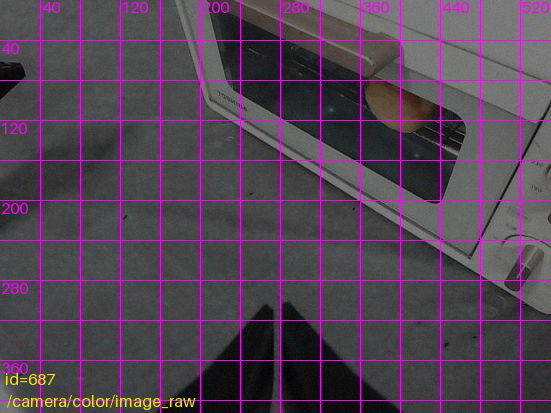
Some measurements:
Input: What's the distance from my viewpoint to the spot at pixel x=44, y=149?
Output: about 50.0 centimetres
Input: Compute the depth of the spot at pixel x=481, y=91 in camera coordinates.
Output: about 23.5 centimetres
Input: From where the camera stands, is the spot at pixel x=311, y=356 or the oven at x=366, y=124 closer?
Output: the spot at pixel x=311, y=356
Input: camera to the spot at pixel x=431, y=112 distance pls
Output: about 29.3 centimetres
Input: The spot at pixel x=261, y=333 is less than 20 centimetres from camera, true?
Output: yes
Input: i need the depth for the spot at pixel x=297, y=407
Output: about 9.1 centimetres
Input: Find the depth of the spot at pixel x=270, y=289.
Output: about 37.7 centimetres
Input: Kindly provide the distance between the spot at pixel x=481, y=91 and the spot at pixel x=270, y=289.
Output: about 22.3 centimetres
